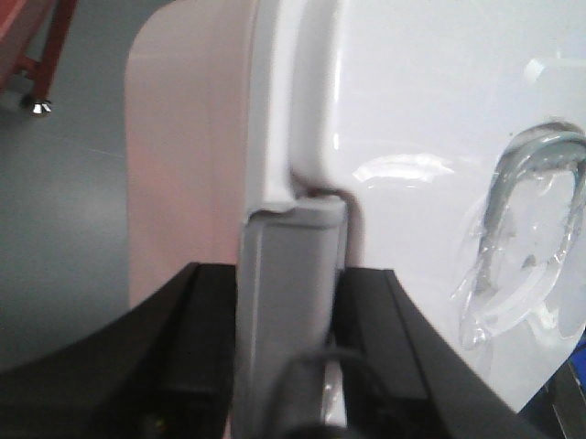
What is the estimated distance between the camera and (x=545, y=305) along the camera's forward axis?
0.247m

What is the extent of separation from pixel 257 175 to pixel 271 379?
4.8cm

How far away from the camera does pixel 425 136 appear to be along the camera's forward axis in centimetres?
13.3

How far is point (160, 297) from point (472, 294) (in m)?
0.141

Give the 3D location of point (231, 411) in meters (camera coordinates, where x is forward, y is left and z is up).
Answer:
(0.101, 0.011, -0.047)

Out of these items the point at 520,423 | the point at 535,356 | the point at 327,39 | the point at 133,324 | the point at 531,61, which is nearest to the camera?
the point at 520,423

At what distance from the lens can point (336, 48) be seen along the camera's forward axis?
0.350 feet

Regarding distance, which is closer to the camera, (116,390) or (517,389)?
(116,390)

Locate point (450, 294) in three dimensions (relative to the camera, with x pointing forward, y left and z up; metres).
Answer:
(0.178, -0.066, -0.038)

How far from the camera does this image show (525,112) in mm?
161

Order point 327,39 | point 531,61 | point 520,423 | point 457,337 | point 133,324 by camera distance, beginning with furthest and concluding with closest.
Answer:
1. point 457,337
2. point 531,61
3. point 327,39
4. point 133,324
5. point 520,423

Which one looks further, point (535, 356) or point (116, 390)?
point (535, 356)

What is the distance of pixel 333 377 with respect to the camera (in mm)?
104

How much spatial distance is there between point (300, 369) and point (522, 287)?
0.160 metres

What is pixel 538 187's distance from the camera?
0.192 m

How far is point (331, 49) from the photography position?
0.106 metres

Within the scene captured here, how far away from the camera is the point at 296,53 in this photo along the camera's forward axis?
0.356 ft

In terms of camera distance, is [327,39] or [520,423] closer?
[520,423]

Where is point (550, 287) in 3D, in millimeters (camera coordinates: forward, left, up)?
(240, -141, -47)

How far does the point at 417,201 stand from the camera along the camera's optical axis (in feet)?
0.453

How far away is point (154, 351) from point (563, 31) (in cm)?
17.0

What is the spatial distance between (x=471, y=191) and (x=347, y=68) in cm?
7.6
